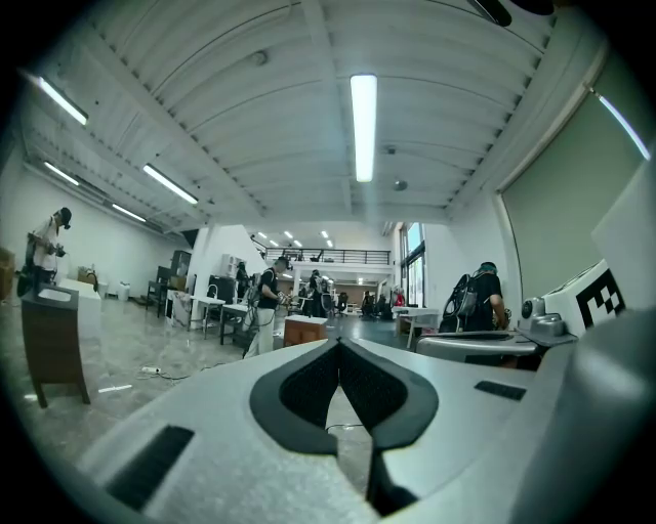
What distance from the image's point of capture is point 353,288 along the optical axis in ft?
19.935

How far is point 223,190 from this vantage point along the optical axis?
2.428 m

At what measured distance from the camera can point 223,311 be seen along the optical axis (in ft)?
8.614

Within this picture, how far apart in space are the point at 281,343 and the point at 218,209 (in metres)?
3.294

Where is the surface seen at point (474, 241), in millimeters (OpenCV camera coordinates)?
(2042, -309, 1814)

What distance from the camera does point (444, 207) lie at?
8.131ft

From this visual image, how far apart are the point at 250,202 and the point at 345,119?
2.258 metres

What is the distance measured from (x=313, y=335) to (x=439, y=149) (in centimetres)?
299.1

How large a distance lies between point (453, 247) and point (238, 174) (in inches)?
151.18

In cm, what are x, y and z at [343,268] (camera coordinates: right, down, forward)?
(34.3, 24.7, 569.6)

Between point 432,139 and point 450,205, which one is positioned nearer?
point 432,139

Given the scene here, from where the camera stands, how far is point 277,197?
8.824 feet

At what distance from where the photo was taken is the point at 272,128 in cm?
134.7

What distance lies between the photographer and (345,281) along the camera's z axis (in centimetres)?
622.8

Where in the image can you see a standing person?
(269, 308)

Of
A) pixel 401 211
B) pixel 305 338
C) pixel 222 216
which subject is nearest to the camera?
pixel 305 338

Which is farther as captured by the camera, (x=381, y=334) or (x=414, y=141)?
(x=381, y=334)

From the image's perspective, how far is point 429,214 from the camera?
2.545m
